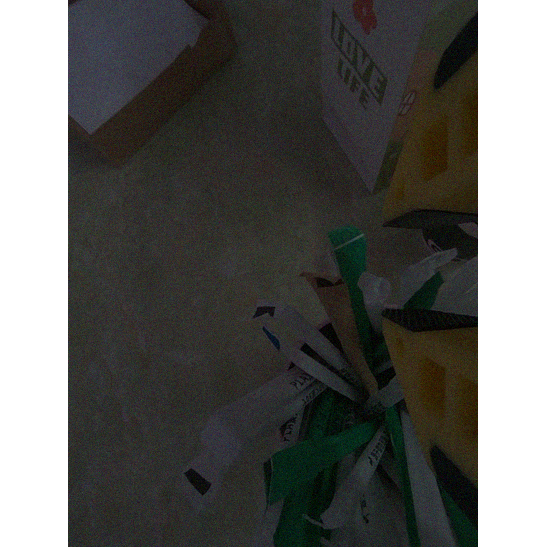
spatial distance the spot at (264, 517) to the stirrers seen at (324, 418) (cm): 6.7
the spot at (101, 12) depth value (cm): 41.5
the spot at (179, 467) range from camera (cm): 31.4
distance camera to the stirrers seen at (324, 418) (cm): 16.8
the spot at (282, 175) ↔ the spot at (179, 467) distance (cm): 30.9
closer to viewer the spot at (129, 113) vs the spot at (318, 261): spot at (318, 261)
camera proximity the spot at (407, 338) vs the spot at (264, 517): spot at (407, 338)
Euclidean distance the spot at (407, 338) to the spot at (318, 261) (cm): 6.4
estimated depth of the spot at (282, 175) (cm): 36.2
